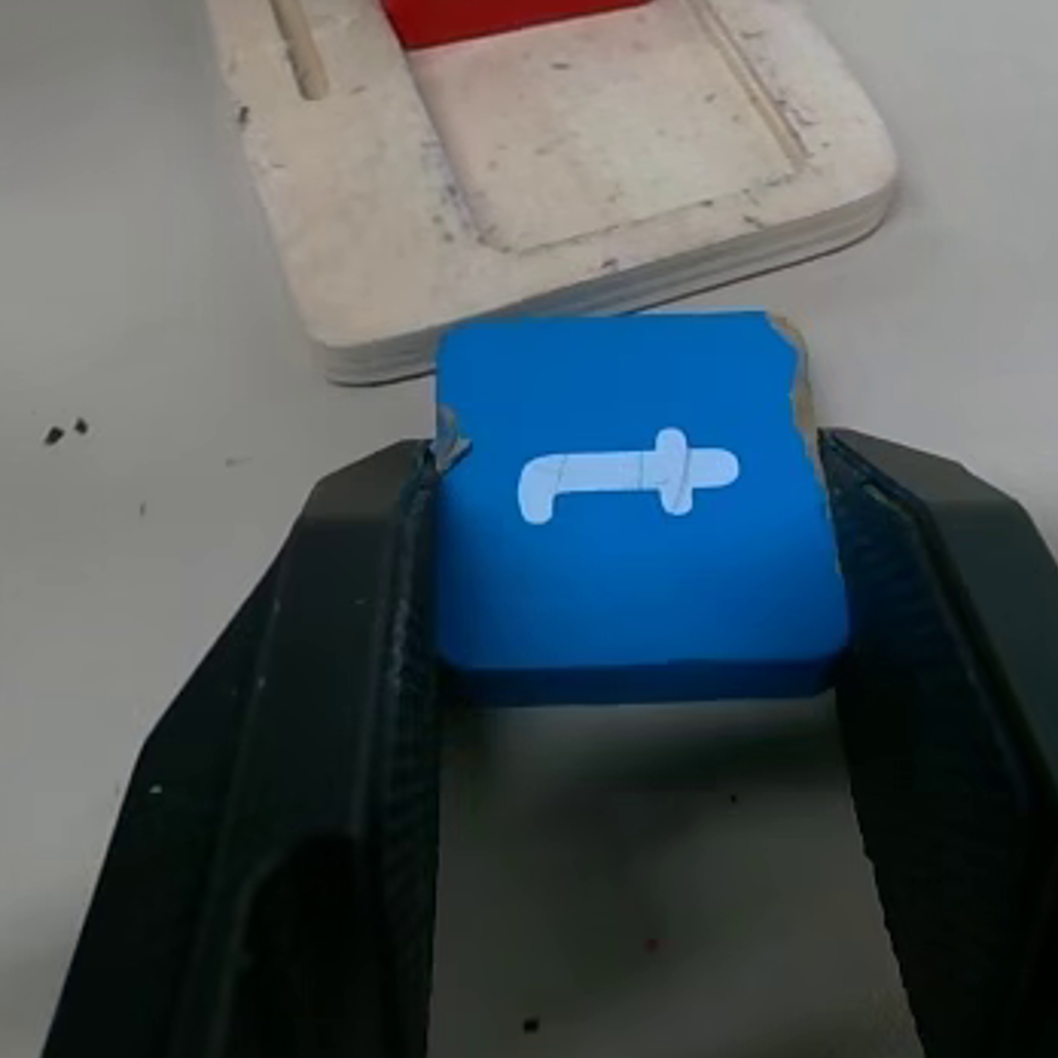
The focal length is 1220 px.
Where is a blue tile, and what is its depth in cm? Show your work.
Position in the image: (638, 553)
Endpoints: (629, 319), (646, 700)
Apparent size = sqrt((646 - 629)^2 + (700 - 319)^2) = 381 px
Actual size: about 3.0 cm
Depth = focal length * actual size / apparent size = 1220 * 3.0 / 381 = 9.6 cm
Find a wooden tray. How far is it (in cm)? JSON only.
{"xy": [632, 157], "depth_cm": 11.9}
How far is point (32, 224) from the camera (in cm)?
12.0
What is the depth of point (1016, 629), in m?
0.066
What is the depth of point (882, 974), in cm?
7.9
